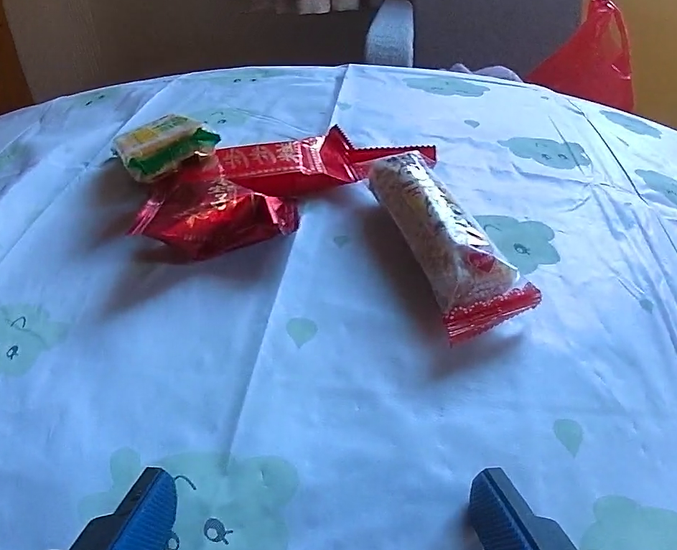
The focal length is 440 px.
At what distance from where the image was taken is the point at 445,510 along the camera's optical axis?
0.108m

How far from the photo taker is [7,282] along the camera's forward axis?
18.7cm

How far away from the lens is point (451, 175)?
0.789ft

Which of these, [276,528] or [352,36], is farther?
[352,36]

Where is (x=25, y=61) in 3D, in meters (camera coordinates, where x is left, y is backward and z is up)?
(1.228, -1.307, 0.941)

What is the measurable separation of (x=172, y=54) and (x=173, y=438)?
1480 mm

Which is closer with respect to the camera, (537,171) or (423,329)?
(423,329)

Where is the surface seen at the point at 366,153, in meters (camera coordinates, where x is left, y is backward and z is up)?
(-0.015, -0.225, 0.064)

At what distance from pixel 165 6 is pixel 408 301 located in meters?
1.449

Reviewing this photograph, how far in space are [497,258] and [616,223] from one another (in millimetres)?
118

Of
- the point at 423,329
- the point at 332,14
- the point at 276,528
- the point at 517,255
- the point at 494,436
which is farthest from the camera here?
the point at 332,14

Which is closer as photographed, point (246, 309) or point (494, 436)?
point (494, 436)

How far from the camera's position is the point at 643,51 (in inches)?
29.48

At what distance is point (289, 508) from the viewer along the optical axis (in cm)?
10.9

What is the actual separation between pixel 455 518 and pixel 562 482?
37 mm

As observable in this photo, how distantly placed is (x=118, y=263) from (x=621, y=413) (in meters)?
0.223

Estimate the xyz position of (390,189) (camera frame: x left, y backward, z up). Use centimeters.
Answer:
(-2.3, -19.4, 3.8)

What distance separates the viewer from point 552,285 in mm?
177

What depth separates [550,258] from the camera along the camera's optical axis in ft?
0.623

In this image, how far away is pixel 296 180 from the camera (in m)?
0.223

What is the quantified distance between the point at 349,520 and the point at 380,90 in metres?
0.320

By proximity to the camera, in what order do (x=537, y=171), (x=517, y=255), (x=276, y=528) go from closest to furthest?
(x=276, y=528)
(x=517, y=255)
(x=537, y=171)

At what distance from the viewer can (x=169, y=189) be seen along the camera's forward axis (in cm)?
20.9
